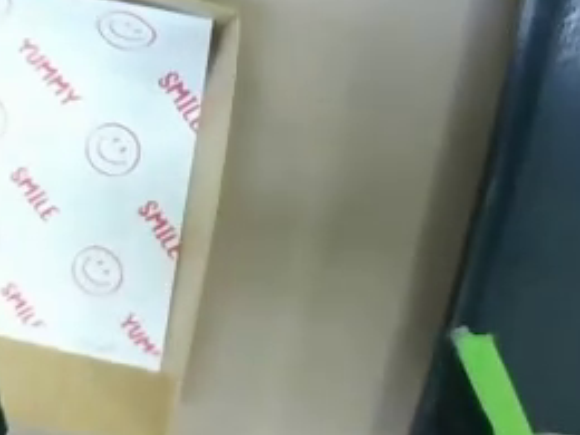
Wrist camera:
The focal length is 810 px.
Camera-to-point 83,112 range in cm?
=> 25.0 cm
what is distance of point 36,23 to the camera
Answer in cm.
=> 23.0 cm
I need to know: is point 228,315 over 57 cm from the camera?
=> nope
For this image, determine the depth of point 68,311. Answer in cm.
=> 27.4 cm
how far point 68,311 from point 36,23
Answer in cm.
=> 10.2 cm
What distance separates point 362,119 from the camera in cm?
=> 25.0 cm
depth from camera for point 190,293
Answer in cm.
=> 27.0 cm
what depth is point 61,402 at
Answer in cm.
=> 26.5 cm
